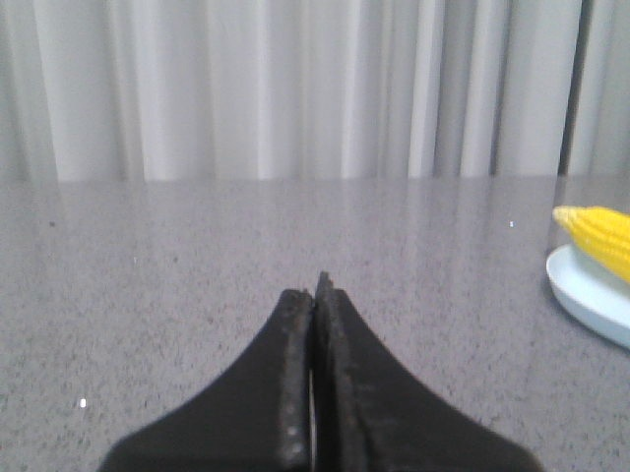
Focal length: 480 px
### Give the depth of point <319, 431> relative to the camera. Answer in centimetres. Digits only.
9.1

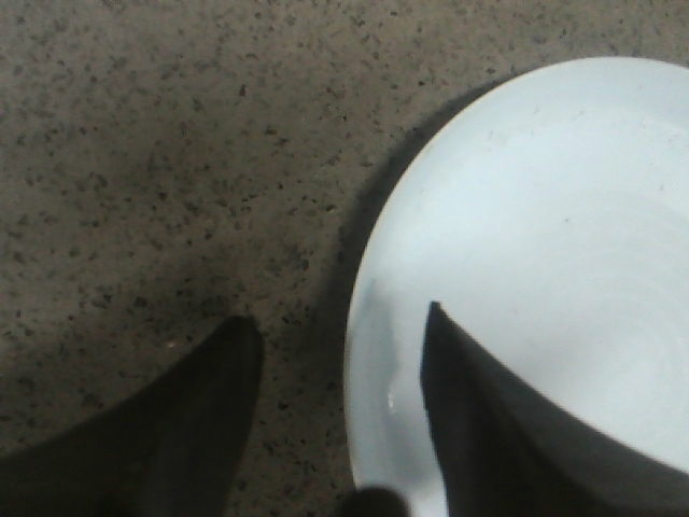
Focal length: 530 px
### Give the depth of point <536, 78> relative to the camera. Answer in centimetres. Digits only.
14.7

